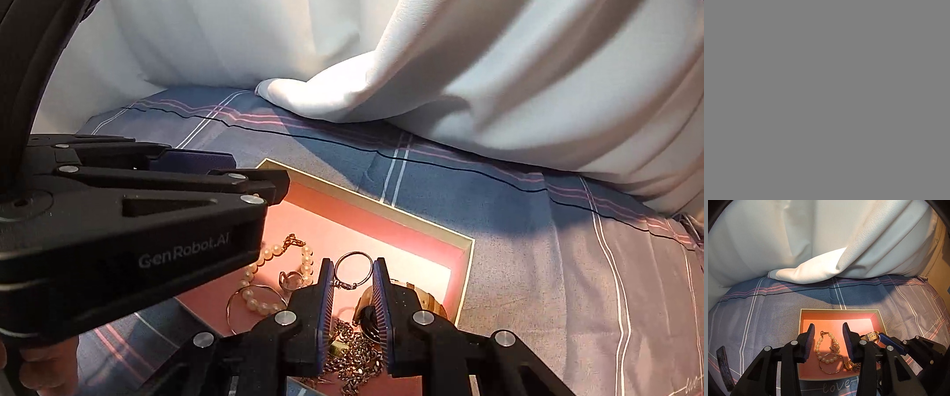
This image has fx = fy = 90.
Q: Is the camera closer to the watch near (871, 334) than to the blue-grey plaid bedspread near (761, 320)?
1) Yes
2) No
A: 1
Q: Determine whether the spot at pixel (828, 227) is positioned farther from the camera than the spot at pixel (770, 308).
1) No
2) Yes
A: 1
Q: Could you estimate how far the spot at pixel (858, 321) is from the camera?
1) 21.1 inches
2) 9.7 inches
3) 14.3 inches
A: 2
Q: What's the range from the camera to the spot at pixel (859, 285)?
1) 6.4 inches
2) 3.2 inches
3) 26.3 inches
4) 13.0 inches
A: 4
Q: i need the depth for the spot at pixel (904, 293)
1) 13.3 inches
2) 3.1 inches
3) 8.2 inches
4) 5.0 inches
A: 1
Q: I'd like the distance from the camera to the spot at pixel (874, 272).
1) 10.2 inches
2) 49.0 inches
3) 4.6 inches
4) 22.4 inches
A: 1
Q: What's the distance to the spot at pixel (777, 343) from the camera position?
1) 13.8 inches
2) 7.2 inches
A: 2
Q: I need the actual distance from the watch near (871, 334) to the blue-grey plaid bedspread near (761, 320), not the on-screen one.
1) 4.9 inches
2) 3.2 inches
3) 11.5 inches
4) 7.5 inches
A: 3
